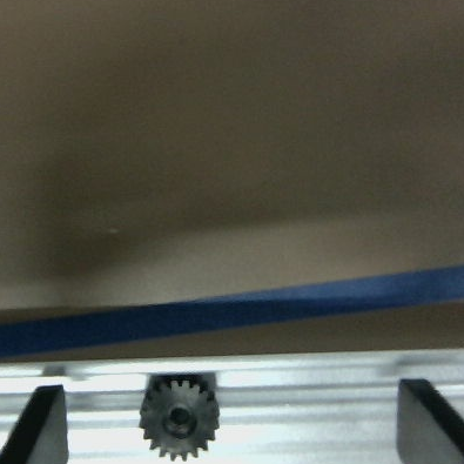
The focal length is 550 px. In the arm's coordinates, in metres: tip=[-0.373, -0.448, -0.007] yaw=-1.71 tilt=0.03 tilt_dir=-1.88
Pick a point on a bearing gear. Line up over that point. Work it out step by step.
Bearing gear: at (179, 409)
Going straight down, the gripper lands at: (228, 395)
Gap right in the picture ≈ -0.014 m
Gap up in the picture ≈ 0.002 m
Picture right, in the arm's axes = (cos(yaw), sin(yaw)) = (cos(-1.71), sin(-1.71)) = (-0.139, -0.990)
Picture up, in the arm's axes = (-sin(yaw), cos(yaw)) = (0.990, -0.139)
Move = gap right × picture right + gap up × picture up = -0.014 × (-0.139, -0.990) + 0.002 × (0.990, -0.139) = (0.004, 0.014) m
New position = tip + move = (-0.373, -0.448) + (0.004, 0.014) = (-0.369, -0.434) m
Distance to move = √(0.004² + 0.014²) = 0.015 m
Already lined up (within 0.02 m)? 0.015 < 0.02, so yes
